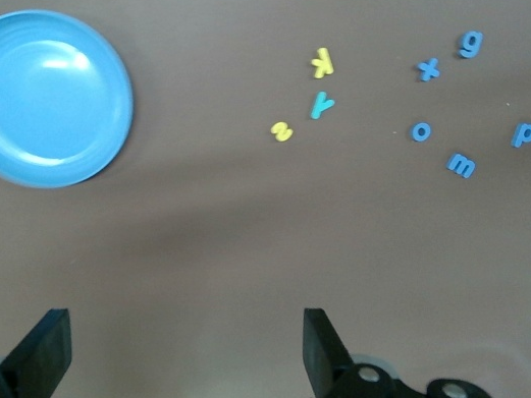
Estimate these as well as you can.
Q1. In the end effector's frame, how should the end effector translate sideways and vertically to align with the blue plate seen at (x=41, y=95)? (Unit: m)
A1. left 0.191 m and up 0.122 m

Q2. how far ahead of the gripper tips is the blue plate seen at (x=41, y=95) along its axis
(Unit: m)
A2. 0.306 m

